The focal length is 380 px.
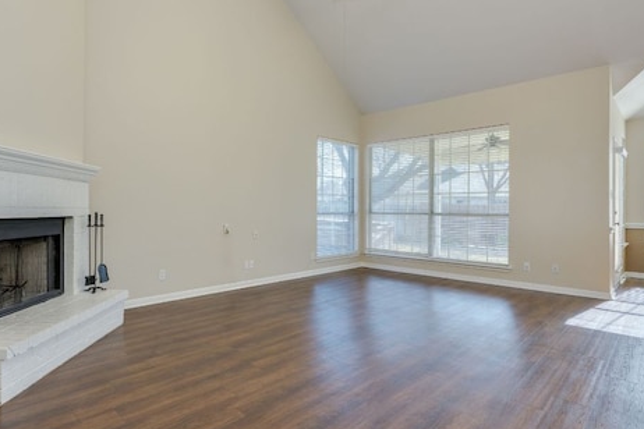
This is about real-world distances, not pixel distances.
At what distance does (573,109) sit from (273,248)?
4.57 metres

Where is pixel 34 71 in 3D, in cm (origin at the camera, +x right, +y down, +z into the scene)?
(-237, -117, 289)

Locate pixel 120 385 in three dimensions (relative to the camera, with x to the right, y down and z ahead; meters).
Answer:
(-1.35, 1.14, 2.45)

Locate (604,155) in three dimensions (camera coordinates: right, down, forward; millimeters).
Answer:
(3577, -766, 5318)

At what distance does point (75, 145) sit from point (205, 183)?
1.72m

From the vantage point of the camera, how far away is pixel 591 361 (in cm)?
325

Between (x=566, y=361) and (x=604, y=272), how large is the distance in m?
2.75

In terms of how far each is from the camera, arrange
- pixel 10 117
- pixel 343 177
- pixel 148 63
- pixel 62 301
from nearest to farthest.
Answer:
pixel 10 117
pixel 62 301
pixel 148 63
pixel 343 177

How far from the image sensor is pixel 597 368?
312cm

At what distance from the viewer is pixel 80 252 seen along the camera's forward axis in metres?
3.55

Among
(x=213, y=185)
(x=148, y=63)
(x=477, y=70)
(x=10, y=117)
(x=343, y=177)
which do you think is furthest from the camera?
(x=343, y=177)

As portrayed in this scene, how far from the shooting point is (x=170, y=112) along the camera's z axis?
14.8ft

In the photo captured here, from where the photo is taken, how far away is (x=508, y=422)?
2.26 m

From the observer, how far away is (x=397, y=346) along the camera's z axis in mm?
3387

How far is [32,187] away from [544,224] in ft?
20.2

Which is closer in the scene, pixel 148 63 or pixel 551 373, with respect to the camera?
pixel 551 373

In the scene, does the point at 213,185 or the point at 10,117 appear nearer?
the point at 10,117

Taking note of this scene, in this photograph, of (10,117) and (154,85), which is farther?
(154,85)

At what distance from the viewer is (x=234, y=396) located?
7.83 feet

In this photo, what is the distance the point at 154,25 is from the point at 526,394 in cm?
500

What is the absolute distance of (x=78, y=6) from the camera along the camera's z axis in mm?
3411

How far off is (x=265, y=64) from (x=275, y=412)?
4.93 meters

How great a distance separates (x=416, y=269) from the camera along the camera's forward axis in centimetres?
700
